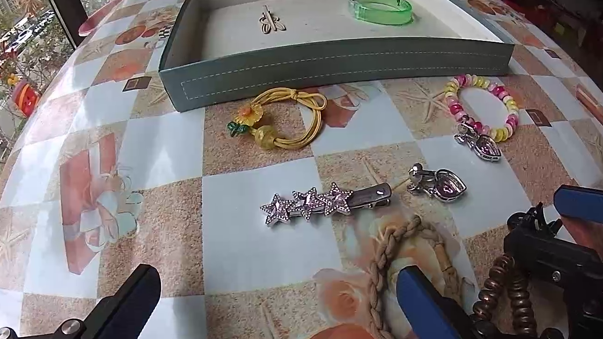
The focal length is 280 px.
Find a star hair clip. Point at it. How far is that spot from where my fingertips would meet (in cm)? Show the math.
Where the fingertips would meet: pixel (277, 259), depth ≈ 13.1 cm
Star hair clip: pixel (339, 199), depth ≈ 13.1 cm
Ahead = object depth - fingertip depth = 13.1 - 13.1 = 0.0 cm
Right of the fingertips ≈ 2.9 cm
Down from the fingertips ≈ -2.8 cm
Straight-line distance = √(ahead² + right² + down²) = √(0.0² + 2.9² + (-2.8)²) = 4.0 cm
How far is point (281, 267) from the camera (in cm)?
12.3
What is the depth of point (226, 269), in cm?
12.5
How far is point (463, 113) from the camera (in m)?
0.154
